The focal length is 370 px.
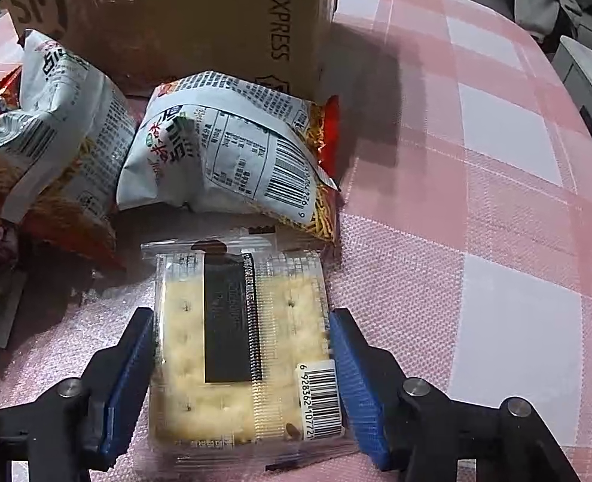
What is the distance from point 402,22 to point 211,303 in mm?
351

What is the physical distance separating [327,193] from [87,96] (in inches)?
4.51

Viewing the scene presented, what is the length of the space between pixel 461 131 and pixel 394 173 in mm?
77

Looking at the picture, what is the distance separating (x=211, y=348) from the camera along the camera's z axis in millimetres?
111

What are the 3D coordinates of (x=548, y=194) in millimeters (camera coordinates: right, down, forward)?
(176, -30, 210)

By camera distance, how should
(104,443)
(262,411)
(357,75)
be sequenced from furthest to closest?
1. (357,75)
2. (262,411)
3. (104,443)

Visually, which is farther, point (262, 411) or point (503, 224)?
point (503, 224)

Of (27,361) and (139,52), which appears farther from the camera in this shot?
(139,52)

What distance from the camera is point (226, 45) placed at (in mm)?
171

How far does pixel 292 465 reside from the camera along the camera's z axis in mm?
121

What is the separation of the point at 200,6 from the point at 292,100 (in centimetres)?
6.9

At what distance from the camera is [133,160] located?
0.14m

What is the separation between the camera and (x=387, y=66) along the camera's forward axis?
26.7cm

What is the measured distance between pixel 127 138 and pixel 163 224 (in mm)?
45

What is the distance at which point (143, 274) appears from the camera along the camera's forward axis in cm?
15.5

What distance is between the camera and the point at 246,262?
0.14 meters

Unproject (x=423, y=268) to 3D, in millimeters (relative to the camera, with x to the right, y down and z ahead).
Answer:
(62, 13, 171)

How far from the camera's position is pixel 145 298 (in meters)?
0.15

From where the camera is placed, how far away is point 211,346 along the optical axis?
0.11 meters

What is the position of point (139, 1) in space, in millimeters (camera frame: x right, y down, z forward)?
(-80, -129, 154)

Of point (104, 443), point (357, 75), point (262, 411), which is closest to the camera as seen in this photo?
point (104, 443)

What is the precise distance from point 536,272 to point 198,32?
0.23 metres

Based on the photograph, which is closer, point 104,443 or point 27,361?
point 104,443
